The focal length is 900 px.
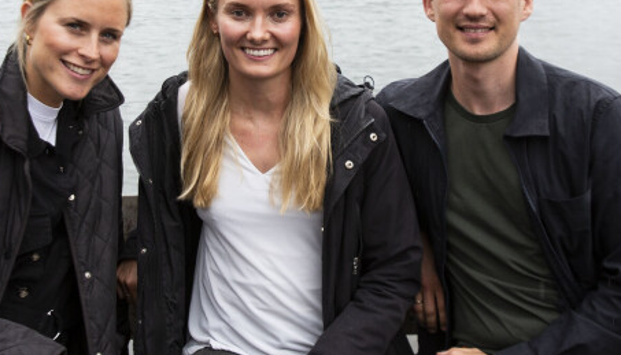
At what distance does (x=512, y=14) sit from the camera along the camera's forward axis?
6.72 feet

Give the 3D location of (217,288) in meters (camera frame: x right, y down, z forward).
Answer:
(-0.22, 0.25, 2.10)

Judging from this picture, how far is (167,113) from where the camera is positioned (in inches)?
82.6

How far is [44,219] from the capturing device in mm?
1934

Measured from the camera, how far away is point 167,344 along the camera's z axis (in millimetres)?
2087

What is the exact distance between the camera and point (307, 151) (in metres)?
1.99

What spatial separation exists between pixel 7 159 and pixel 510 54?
3.74 feet

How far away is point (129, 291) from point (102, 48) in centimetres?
61

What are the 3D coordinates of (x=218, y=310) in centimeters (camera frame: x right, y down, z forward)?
(-21, 31, 211)

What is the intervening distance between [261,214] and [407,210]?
33 cm

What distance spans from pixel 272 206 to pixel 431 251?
41cm

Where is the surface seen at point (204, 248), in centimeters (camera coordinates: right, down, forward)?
(-25, 17, 215)

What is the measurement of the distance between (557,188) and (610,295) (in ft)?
0.83

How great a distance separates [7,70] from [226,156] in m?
0.52

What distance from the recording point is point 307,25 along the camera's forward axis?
6.73ft

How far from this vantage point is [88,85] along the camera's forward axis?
196cm

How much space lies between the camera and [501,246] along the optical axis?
2.09 meters

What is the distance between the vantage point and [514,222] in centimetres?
208

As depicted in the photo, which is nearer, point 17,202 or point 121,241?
point 17,202
